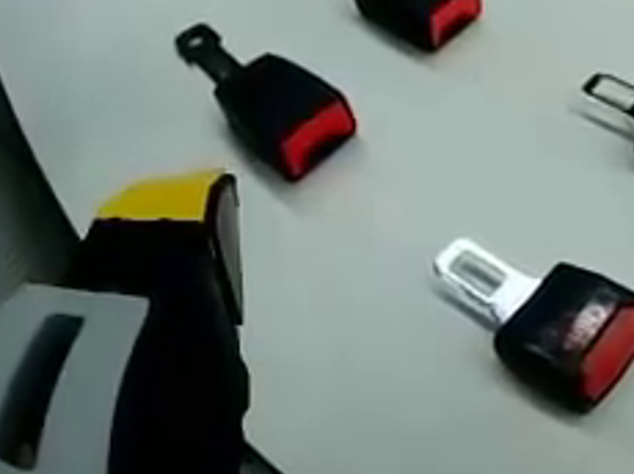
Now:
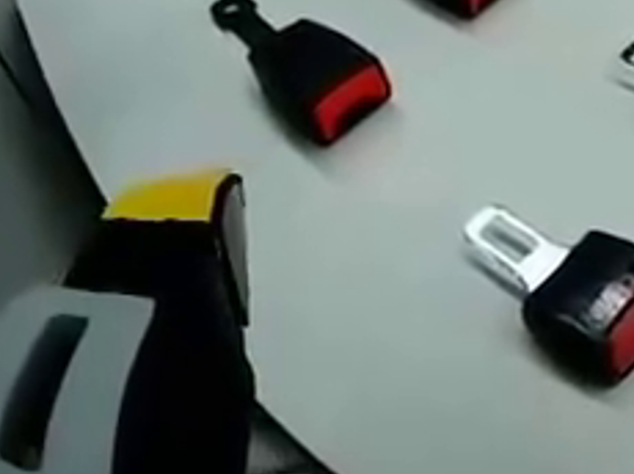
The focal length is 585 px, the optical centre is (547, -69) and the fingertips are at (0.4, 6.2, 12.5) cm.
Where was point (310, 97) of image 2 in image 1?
[277, 134]
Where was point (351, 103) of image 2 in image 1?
[318, 138]
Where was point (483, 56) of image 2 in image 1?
[447, 90]
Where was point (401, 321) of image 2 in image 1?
[375, 352]
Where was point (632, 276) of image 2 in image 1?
[600, 307]
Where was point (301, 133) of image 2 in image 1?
[270, 167]
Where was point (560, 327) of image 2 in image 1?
[532, 357]
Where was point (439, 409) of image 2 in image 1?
[417, 437]
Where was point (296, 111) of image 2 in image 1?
[264, 148]
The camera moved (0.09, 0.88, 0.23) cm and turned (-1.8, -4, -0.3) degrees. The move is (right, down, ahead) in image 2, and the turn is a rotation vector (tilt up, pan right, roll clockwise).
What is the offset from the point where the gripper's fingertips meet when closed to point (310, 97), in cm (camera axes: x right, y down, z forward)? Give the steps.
Same point in image 1: (277, 134)
Lens distortion: too large to triangulate
Depth: about 26.2 cm
Right of the camera: about -11.7 cm
Down from the camera: about 8.2 cm
From the fingertips = (right, down, depth) - fingertips = (-11.7, 8.2, 26.2) - (0.4, 6.2, 12.5) = (-12.1, 2.0, 13.7) cm
Between the fingers? no
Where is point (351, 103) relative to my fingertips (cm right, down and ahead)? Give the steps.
Same point in image 1: (318, 138)
Lens distortion: too large to triangulate
Depth: about 27.3 cm
Right of the camera: about -9.9 cm
Down from the camera: about 8.6 cm
From the fingertips = (right, down, depth) - fingertips = (-9.9, 8.6, 27.3) - (0.4, 6.2, 12.5) = (-10.3, 2.4, 14.8) cm
Between the fingers? no
